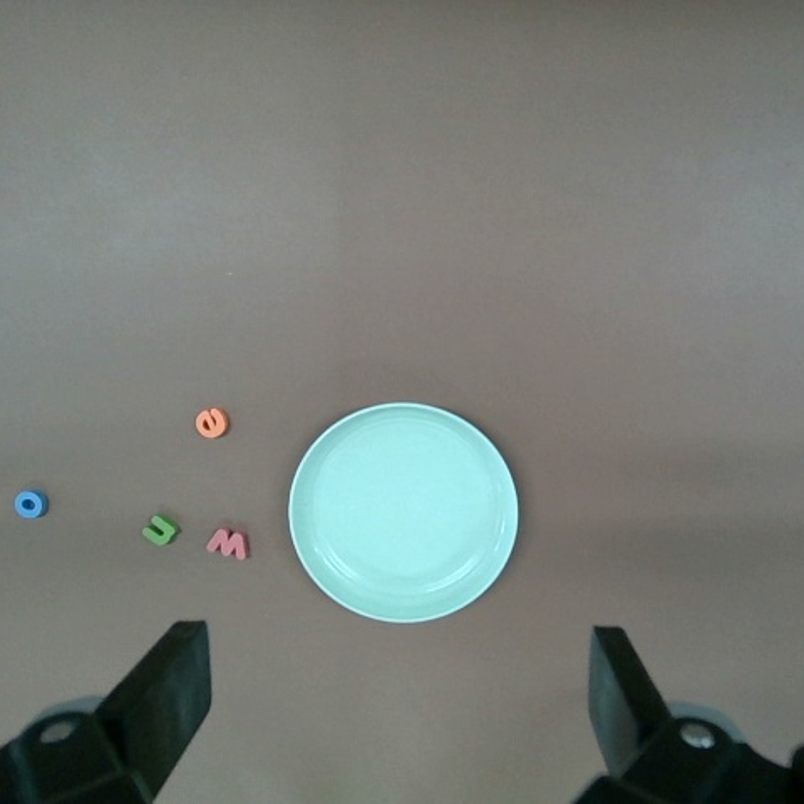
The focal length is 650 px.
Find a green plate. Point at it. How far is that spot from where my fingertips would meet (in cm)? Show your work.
Where the fingertips would meet: pixel (405, 640), depth ≈ 16.4 cm
Green plate: pixel (404, 511), depth ≈ 58.3 cm
Forward = object depth - fingertip depth = 58.3 - 16.4 = 41.9 cm
Right of the fingertips ≈ -2.8 cm
Down from the fingertips ≈ 3.6 cm
Straight-line distance = √(forward² + right² + down²) = √(41.9² + (-2.8)² + 3.6²) = 42.1 cm
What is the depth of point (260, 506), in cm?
58.8
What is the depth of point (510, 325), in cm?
56.1
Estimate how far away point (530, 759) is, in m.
0.624
